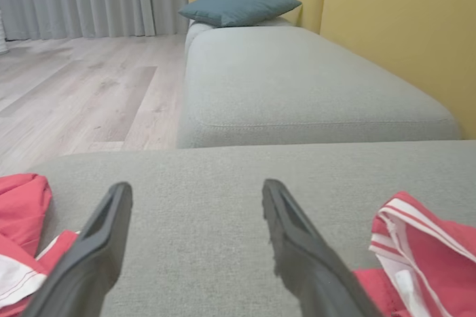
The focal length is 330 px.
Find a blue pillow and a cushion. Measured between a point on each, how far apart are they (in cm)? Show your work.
Blue pillow: pixel (245, 6), depth ≈ 162.6 cm
Cushion: pixel (281, 89), depth ≈ 72.3 cm
Offset across the image ≈ 61.3 cm
Depth offset = 162.6 − 72.3 = 90.3 cm
Distance = √(offset across the image² + depth offset²) = √(61.3² + 90.3²) = 109.1 cm
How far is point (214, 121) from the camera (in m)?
0.66
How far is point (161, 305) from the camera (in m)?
0.25
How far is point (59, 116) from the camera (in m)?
1.61
